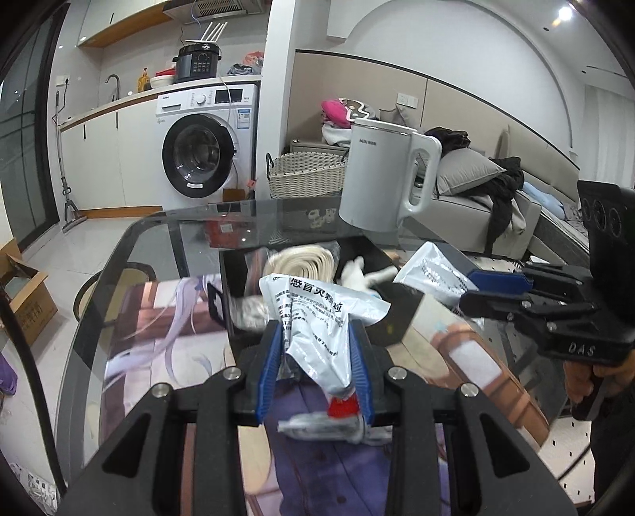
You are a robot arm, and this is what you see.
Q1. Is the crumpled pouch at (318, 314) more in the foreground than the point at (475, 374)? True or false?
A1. True.

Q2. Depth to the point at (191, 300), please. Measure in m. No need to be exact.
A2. 0.28 meters.

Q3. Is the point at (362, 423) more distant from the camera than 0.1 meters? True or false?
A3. True.

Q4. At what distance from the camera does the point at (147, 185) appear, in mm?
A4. 1310 millimeters.

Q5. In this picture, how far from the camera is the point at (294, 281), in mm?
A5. 145 millimeters.

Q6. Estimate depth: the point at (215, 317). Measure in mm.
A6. 260 millimeters.

